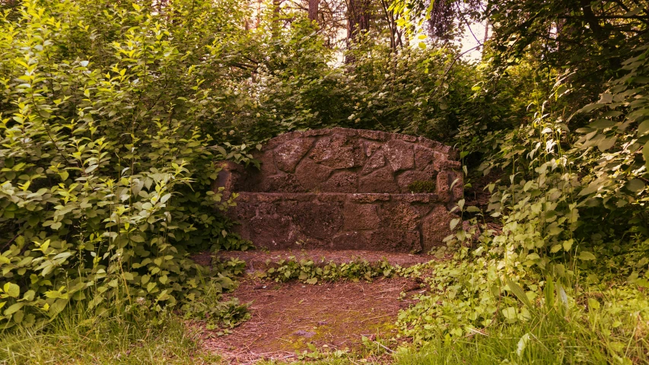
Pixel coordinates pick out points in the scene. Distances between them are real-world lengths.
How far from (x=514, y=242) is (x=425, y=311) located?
0.75m

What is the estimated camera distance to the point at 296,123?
4586 millimetres

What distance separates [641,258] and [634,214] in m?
0.30

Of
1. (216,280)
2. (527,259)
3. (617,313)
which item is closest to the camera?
(617,313)

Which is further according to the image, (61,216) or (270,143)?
(270,143)

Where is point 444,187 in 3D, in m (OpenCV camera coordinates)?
(1.10, 0.05, 3.85)

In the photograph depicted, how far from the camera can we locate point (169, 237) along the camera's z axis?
339 centimetres

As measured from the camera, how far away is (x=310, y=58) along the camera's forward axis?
533 centimetres

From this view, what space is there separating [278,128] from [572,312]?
3287 millimetres

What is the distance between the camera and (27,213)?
263cm

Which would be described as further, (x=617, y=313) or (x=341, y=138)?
(x=341, y=138)

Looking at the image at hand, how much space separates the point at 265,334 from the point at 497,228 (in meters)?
2.31

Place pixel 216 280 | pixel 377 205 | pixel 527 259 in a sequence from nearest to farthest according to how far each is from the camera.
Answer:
1. pixel 527 259
2. pixel 216 280
3. pixel 377 205

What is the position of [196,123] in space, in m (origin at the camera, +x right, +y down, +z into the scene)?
(-1.13, -0.52, 3.72)

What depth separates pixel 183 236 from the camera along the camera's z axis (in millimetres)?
3479

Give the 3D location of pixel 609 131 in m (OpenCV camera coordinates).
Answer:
(1.87, -0.33, 2.76)

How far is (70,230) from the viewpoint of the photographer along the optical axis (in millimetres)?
2932

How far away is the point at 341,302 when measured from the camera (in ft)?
9.77

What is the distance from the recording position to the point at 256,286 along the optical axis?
10.8ft

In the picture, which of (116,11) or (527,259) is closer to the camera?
(527,259)

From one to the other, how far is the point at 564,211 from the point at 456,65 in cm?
336

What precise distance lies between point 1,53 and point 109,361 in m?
2.71

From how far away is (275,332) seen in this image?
258 centimetres
